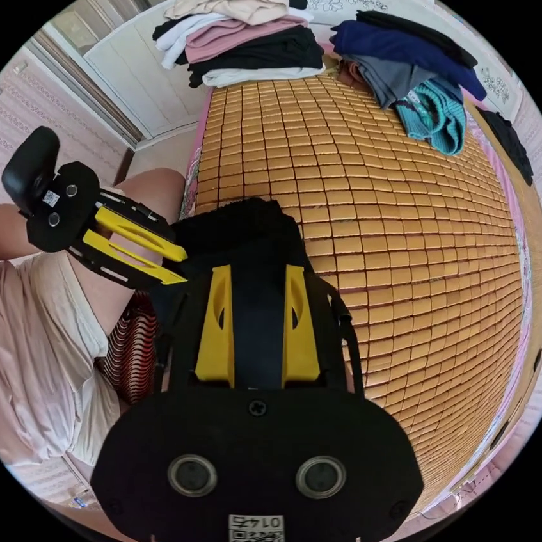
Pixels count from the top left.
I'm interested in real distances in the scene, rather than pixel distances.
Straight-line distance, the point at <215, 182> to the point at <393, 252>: thirty-three centimetres.
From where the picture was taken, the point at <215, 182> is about twenty-nine centimetres away.
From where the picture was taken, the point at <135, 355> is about thirty-four centimetres away.
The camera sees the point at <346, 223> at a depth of twenty-six centimetres.
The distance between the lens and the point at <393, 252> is twenty-five centimetres.
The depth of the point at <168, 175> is thirty centimetres.
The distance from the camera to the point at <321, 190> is twenty-seven centimetres.
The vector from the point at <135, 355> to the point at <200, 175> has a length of forty-five centimetres.
